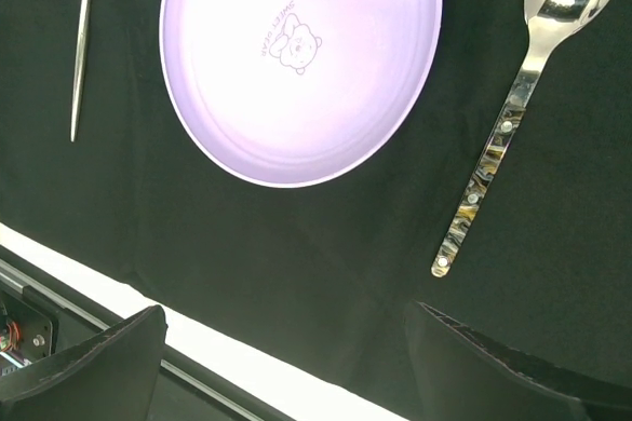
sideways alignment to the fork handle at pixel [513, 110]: 13.5cm right
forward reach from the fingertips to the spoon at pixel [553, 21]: 16.6cm
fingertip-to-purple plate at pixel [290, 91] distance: 20.9cm
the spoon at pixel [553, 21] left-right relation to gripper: right
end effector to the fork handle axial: 14.6cm
